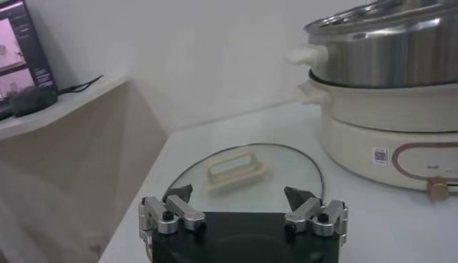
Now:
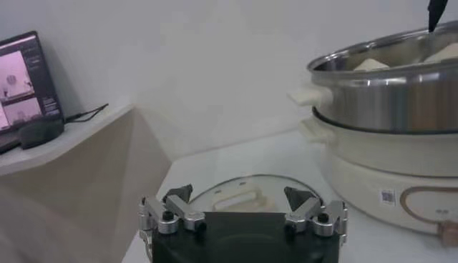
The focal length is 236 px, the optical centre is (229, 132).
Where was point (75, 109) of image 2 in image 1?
[69, 81]
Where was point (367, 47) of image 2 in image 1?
[367, 10]
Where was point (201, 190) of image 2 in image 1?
[196, 160]
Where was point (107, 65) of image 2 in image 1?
[100, 34]
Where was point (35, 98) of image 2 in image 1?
[27, 69]
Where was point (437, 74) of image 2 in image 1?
[437, 20]
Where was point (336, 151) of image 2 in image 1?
[331, 114]
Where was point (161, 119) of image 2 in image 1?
[156, 91]
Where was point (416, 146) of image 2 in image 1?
[411, 100]
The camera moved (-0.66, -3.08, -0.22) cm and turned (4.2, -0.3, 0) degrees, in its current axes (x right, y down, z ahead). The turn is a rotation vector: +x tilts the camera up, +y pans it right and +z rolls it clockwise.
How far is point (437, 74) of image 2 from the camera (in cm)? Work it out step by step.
Same point in image 1: (437, 20)
Lens distortion: small
With the camera's turn undone = (437, 20) rotated by (-4.2, 0.3, 0) degrees = (433, 40)
Shift in y = 40 - 74 = -34 px
Pixels from centre = 40 - 132 = -92 px
Depth = (focal length × move down - pixels from centre × move ahead) / shift = (236 × (-3.08) - (-92) × (-0.22)) / (-34) = (-726.88 - 20.24) / (-34) = -747.12 / (-34) = 22.0 cm
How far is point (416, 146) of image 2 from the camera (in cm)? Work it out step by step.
Same point in image 1: (411, 100)
Lens distortion: small
With the camera's turn undone = (411, 100) rotated by (-4.2, 0.3, 0) degrees = (412, 117)
Shift in y = 117 - 146 = -29 px
Pixels from centre = 117 - 132 = -15 px
Depth = (focal length × move down - pixels from centre × move ahead) / shift = (236 × (-3.08) - (-15) × (-0.22)) / (-29) = (-726.88 - 3.3) / (-29) = -730.18 / (-29) = 25.2 cm
